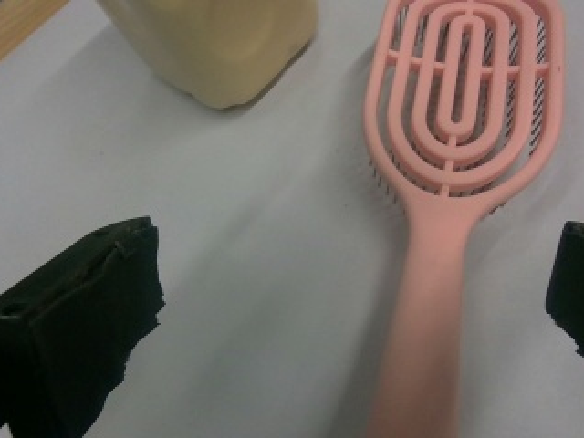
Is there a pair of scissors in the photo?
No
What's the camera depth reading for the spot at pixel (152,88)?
23.5cm
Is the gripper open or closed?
Open
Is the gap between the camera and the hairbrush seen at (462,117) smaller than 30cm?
yes
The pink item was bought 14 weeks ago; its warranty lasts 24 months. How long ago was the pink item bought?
14 weeks ago
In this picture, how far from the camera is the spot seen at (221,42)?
17.0cm
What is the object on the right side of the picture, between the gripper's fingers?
A hairbrush
